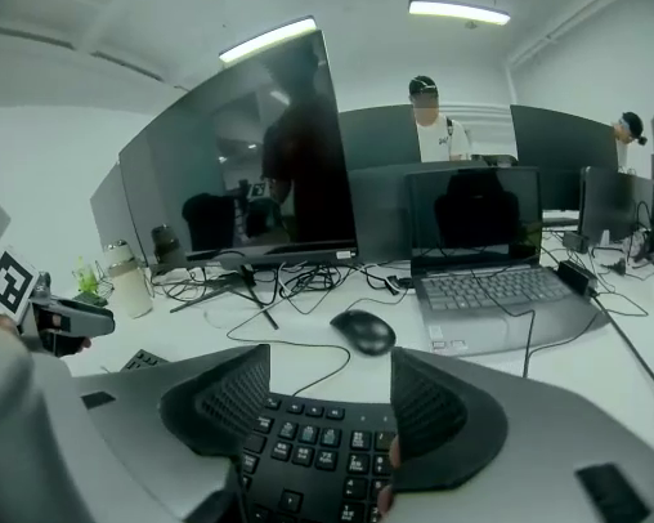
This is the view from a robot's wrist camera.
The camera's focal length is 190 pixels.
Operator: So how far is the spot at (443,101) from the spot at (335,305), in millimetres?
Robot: The segment joining the spot at (443,101) and the spot at (335,305) has a length of 3686 mm.
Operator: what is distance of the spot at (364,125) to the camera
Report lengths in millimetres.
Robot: The spot at (364,125) lies at roughly 521 mm from the camera.
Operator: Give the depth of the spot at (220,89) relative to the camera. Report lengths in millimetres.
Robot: The spot at (220,89) is at a depth of 234 mm.
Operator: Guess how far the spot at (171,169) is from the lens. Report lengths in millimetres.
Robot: Looking through the camera, the spot at (171,169) is about 319 mm away.
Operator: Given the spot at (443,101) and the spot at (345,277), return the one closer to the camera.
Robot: Looking at the spot at (443,101) and the spot at (345,277), the camera sits closer to the spot at (345,277).
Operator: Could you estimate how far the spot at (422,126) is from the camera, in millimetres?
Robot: From the viewpoint of this photo, the spot at (422,126) is 947 mm away.
